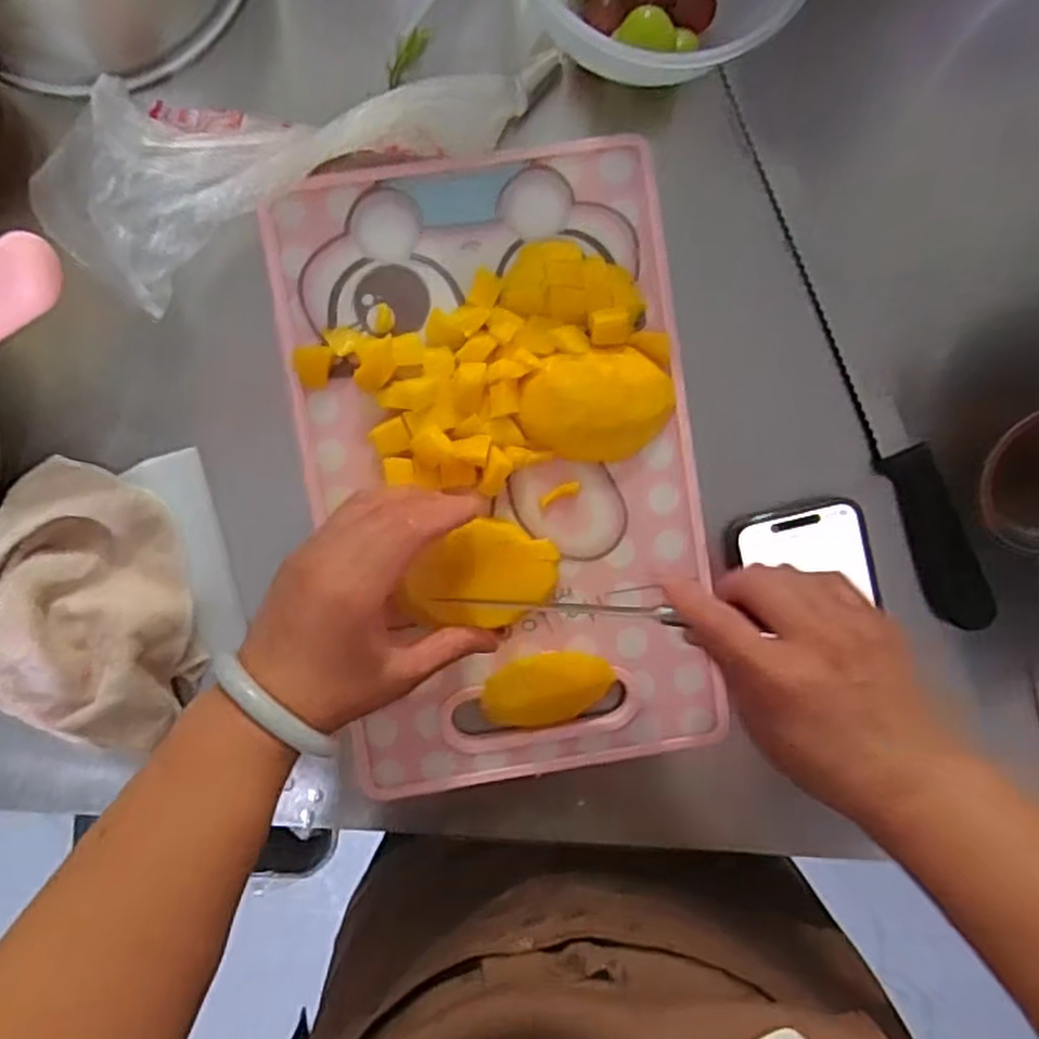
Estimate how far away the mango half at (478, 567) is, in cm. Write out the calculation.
Endpoints: (401, 578), (558, 578)
Real span ≈ 9.0 cm
Apparent span = 558 - 401 = 157 px
Focal length ≈ 780 px
Depth = focal length · real span / apparent span = 780 · 9.0 / 157 = 44.7 cm
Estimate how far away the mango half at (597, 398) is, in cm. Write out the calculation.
Endpoints: (519, 403), (676, 403)
Real span ≈ 9.0 cm
Apparent span = 676 - 519 = 157 px
Depth = focal length · real span / apparent span = 780 · 9.0 / 157 = 44.7 cm
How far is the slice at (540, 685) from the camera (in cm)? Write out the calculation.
Endpoints: (480, 706), (617, 675)
Real span ≈ 8.3 cm
Apparent span = √((617 - 480)² + (706 - 675)²) = 140 px
Depth = focal length · real span / apparent span = 780 · 8.3 / 140 = 46.2 cm
